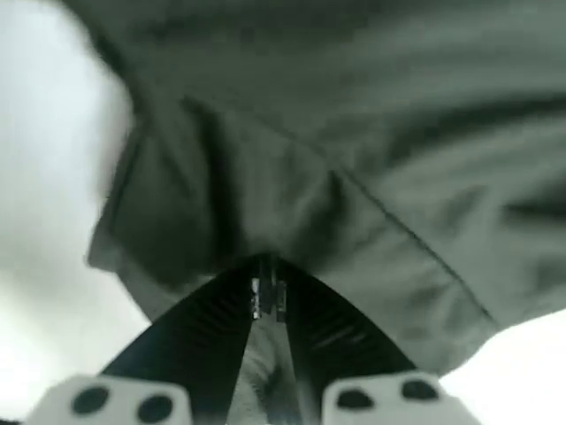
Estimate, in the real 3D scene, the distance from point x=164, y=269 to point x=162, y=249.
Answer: 0.8 centimeters
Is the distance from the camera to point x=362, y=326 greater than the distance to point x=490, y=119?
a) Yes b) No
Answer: b
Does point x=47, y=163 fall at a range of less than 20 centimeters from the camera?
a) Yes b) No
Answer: a
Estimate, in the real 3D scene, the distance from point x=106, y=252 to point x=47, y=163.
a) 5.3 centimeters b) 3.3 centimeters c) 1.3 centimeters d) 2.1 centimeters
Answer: b
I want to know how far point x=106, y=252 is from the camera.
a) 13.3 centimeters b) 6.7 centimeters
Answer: a
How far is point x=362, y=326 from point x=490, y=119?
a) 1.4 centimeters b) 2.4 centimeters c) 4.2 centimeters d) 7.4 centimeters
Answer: d
